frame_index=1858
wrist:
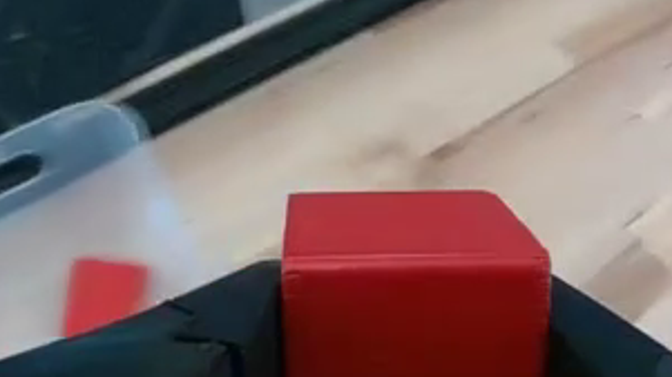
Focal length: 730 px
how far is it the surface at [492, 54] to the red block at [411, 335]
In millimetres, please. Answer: 393mm
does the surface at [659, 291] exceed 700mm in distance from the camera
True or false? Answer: false
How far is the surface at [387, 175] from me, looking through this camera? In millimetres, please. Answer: 403mm
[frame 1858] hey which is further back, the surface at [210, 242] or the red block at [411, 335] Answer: the surface at [210, 242]
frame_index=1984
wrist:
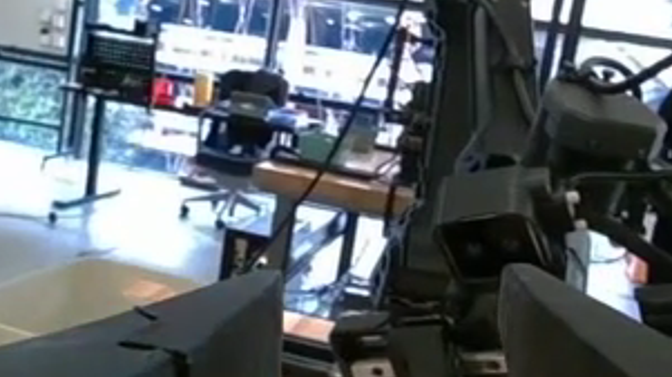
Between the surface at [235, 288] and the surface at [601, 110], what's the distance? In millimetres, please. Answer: 312mm
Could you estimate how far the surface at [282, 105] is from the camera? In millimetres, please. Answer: 3877mm
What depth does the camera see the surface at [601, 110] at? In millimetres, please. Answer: 365mm
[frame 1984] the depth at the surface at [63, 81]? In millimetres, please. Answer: 4518mm
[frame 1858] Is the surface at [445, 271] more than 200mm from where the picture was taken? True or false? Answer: false
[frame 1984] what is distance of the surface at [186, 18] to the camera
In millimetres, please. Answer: 4417mm
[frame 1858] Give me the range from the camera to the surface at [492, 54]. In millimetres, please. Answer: 452mm
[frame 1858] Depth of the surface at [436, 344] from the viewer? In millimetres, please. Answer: 83mm
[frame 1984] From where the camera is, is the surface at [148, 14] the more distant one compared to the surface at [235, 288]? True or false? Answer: true
